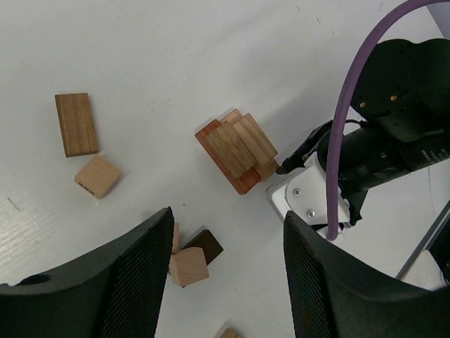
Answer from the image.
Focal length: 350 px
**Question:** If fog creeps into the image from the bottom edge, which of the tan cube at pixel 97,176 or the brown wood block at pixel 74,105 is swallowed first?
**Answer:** the tan cube

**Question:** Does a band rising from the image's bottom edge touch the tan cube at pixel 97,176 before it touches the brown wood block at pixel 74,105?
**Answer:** yes

